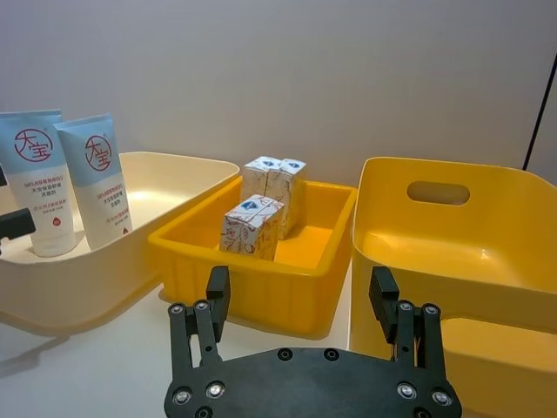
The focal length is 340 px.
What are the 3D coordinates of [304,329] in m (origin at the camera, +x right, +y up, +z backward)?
(0.022, -0.111, -0.315)

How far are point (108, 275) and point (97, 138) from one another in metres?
0.149

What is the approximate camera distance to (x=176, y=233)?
0.367m

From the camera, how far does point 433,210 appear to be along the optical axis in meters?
0.471

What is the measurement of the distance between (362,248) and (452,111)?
8.28 inches

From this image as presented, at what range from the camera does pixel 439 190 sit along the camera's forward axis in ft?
1.537

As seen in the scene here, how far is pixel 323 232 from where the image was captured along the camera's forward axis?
50.6cm

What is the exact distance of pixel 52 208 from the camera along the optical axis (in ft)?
1.359

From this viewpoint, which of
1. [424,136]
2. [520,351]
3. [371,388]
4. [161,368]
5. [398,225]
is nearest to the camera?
[371,388]

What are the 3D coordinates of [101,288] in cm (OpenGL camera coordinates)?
(-16.5, -7.3, -31.3)

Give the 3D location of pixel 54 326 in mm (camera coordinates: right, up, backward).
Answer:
(-206, -108, -309)

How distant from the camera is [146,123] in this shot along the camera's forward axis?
1.997 feet

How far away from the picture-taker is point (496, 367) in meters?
0.218

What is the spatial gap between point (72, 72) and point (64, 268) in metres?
0.500

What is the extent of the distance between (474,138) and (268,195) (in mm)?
275

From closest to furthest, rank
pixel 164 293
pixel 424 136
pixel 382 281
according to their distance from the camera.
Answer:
pixel 382 281 < pixel 164 293 < pixel 424 136

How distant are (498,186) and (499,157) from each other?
0.125 ft

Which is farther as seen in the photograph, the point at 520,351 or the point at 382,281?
the point at 520,351

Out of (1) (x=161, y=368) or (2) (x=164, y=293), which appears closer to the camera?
(1) (x=161, y=368)

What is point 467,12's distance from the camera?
0.390 m

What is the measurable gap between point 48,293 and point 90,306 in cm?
3.7

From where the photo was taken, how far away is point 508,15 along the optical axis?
378 millimetres

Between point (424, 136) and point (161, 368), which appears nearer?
point (161, 368)
